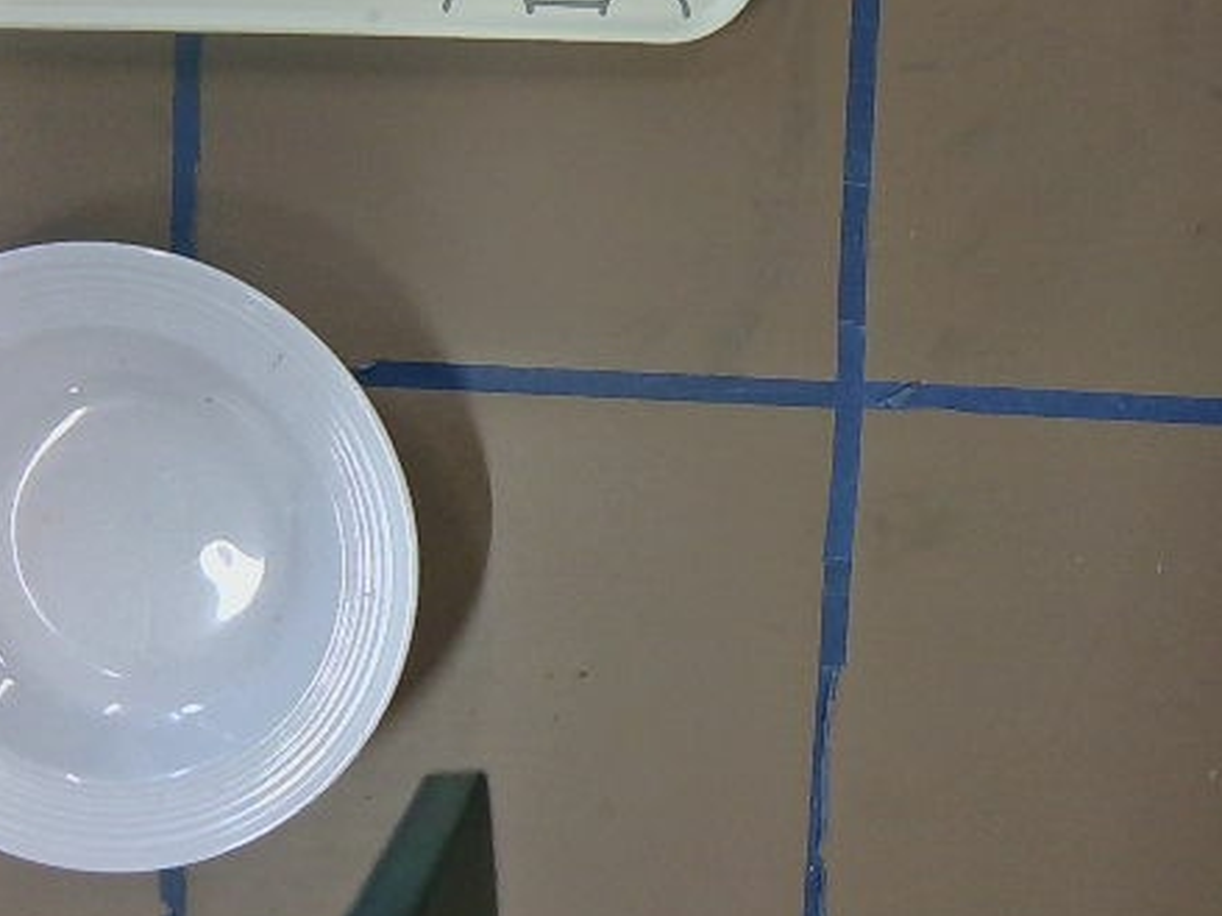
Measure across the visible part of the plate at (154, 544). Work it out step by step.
Real size ≈ 22.1 cm
Opposite edges: (151, 251), (151, 867)
Size in the image = 867 − 251 = 616 px
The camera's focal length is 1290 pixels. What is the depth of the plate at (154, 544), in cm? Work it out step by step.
Distance = focal length × real size ÷ size in the image = 1290 × 22.1 ÷ 616 = 46.3 cm
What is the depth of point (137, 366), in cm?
45.8
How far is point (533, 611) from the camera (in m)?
0.482
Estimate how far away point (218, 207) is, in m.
0.471
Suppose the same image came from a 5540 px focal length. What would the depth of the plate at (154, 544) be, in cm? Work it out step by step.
Distance = focal length × real size ÷ size in the image = 5540 × 22.1 ÷ 616 = 198.8 cm
